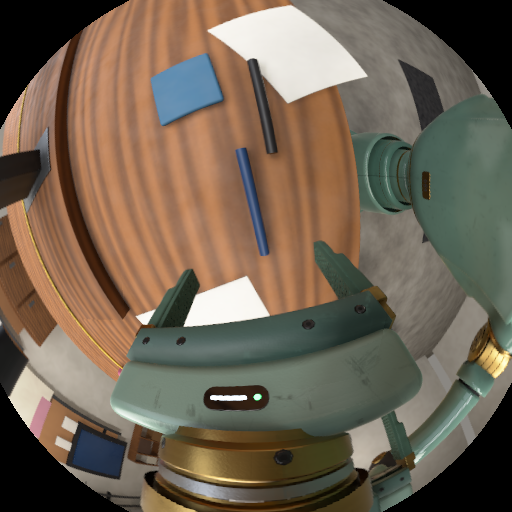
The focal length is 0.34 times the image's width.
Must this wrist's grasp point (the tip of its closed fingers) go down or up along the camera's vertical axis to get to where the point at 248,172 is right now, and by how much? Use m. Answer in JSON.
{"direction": "up", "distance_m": 0.118}

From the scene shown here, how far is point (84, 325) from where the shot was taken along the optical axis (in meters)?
0.400

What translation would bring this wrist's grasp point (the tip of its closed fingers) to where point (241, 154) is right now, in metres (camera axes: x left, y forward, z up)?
(0.016, 0.044, 0.140)

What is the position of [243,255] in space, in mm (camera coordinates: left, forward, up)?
(20, 278, 1)

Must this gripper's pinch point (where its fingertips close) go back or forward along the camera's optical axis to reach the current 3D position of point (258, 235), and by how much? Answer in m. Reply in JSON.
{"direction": "forward", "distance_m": 0.095}

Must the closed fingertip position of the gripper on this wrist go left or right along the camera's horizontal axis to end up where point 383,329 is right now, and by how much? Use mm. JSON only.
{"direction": "right", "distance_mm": 46}

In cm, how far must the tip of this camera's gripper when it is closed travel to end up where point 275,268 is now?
14.3

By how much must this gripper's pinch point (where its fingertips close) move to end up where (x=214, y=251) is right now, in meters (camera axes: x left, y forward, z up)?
(0.065, 0.121, 0.015)

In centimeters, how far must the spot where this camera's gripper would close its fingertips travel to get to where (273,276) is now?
15.1

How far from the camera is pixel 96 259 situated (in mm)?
262

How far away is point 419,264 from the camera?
1232 millimetres

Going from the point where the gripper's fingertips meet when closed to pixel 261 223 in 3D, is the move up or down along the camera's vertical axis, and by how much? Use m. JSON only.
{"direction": "up", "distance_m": 0.054}

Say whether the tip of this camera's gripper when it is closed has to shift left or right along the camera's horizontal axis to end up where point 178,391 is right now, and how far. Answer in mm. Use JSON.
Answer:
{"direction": "left", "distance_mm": 22}

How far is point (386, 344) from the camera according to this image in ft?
0.121

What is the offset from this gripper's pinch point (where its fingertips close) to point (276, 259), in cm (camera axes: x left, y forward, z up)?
(-3.6, 13.0, 0.2)

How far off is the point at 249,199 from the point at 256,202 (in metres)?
0.010

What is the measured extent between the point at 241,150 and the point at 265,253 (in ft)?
0.500

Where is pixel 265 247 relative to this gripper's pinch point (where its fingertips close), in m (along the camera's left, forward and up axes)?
(-0.017, 0.104, 0.021)

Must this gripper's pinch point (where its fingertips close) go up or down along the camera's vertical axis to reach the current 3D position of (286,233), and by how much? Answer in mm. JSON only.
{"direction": "up", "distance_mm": 43}
